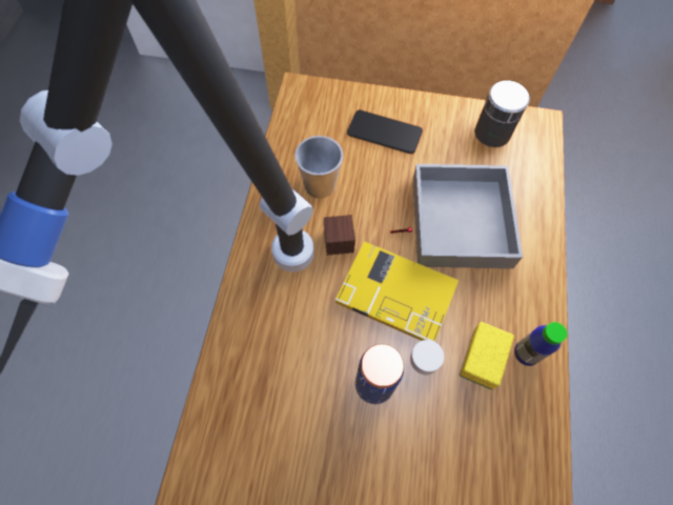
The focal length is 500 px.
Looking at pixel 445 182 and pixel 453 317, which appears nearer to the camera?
pixel 453 317

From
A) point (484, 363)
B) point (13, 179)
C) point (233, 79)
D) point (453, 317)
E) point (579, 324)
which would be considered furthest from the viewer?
point (13, 179)

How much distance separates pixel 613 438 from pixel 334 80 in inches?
46.72

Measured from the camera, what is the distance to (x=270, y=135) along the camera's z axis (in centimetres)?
100.0

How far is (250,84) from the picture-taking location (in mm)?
1887

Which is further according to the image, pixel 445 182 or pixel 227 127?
pixel 445 182

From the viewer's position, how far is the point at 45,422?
4.439ft

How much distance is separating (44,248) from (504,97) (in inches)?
30.61

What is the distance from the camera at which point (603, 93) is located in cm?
188.7

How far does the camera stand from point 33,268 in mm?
467

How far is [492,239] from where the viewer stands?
0.900 m

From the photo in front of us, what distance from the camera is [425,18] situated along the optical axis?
109.0 centimetres

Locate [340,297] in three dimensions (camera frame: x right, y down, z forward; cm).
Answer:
(0.6, 7.5, 83.5)

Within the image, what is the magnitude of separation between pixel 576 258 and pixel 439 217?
2.899 ft

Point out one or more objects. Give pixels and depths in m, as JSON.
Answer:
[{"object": "cup", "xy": [319, 161], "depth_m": 0.931}, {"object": "block", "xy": [339, 235], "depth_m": 0.847}, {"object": "tray", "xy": [465, 217], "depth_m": 0.919}, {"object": "bottle", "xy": [539, 343], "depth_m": 0.727}]

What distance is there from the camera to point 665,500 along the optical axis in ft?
4.221

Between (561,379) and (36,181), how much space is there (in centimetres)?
76.5

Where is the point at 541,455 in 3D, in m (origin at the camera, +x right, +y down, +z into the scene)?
(0.306, 0.303, 0.746)
